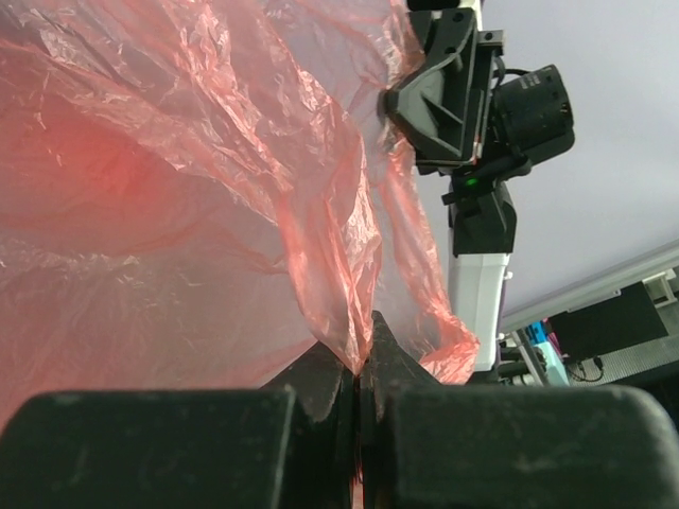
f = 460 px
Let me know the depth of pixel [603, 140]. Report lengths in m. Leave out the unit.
0.689
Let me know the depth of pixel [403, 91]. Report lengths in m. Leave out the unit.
0.238
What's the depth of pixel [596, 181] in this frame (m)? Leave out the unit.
0.720
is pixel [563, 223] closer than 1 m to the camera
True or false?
True.
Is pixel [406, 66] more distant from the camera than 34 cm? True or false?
False.
